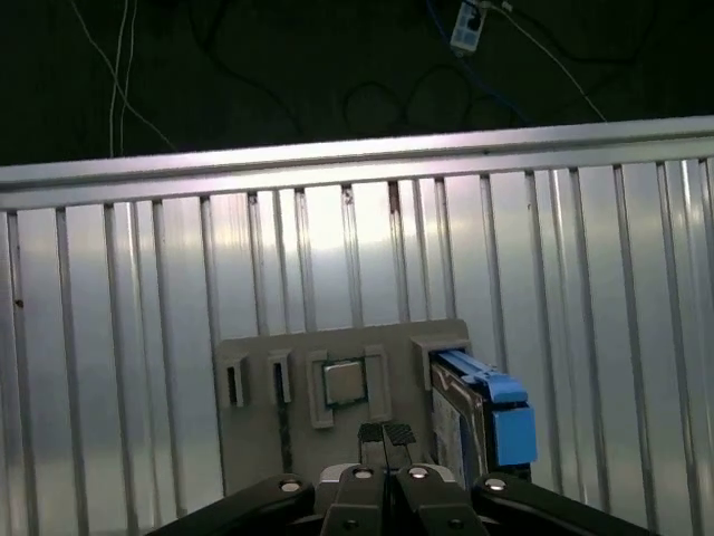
Could you estimate how far the square processor chip @ 344,383 is from the camera?
[A] 0.171 m [B] 0.355 m [C] 0.082 m [D] 0.040 m
Answer: [B] 0.355 m
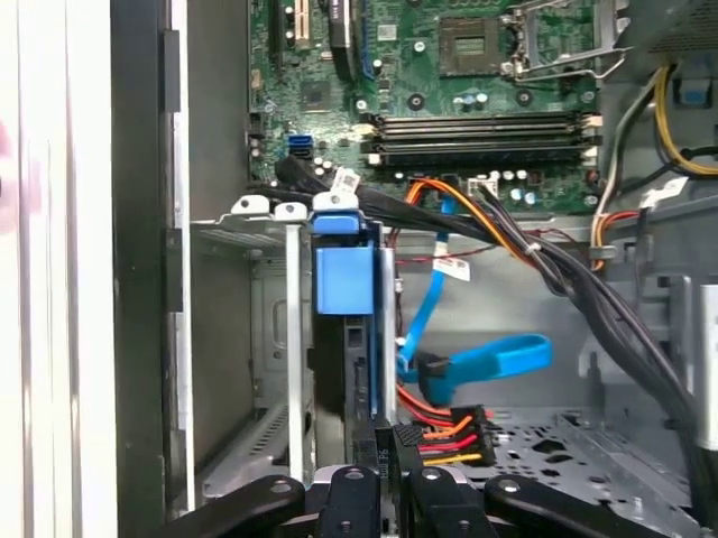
Could you estimate how far the point at 523,149 is from the camera?
[A] 0.875 m [B] 0.279 m [C] 0.494 m
Answer: [B] 0.279 m
